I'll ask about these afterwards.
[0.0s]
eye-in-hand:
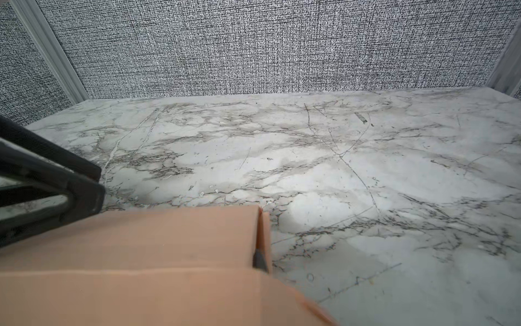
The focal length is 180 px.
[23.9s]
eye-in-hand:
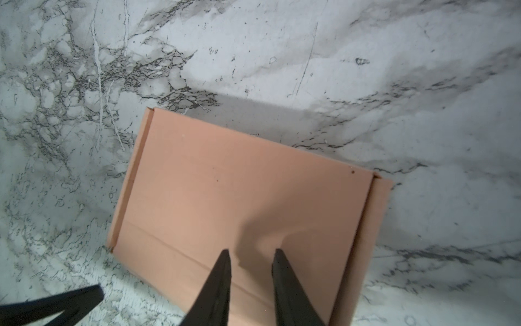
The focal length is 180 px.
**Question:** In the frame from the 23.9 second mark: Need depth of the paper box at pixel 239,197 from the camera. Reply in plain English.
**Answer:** The photo places the paper box at pixel 239,197 at a depth of 101 mm.

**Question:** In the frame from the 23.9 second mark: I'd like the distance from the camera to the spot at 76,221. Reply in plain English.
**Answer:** The distance between the camera and the spot at 76,221 comes out to 201 mm.

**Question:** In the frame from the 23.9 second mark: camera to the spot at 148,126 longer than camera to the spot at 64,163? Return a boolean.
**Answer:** False

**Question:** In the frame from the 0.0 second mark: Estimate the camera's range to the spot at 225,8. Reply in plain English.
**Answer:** The spot at 225,8 sits 438 mm from the camera.

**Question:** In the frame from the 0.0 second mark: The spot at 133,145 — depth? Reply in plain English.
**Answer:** The depth of the spot at 133,145 is 346 mm.

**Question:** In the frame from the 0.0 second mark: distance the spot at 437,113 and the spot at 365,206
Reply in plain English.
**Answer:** Between the spot at 437,113 and the spot at 365,206, the distance is 283 mm.

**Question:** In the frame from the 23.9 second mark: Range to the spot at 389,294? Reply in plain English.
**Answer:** Relative to the camera, the spot at 389,294 sits at a depth of 118 mm.

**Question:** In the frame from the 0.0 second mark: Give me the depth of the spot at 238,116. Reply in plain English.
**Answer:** Along the camera's viewing axis, the spot at 238,116 is 407 mm out.

